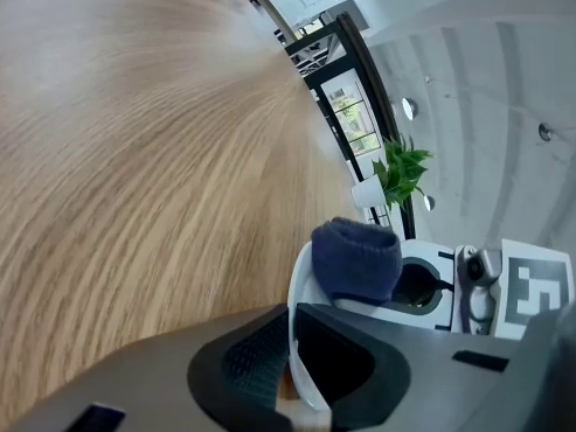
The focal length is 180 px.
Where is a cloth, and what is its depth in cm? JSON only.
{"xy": [356, 259], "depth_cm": 11.3}
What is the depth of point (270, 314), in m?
0.085
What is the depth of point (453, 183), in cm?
429.7
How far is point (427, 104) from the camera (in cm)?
385.2
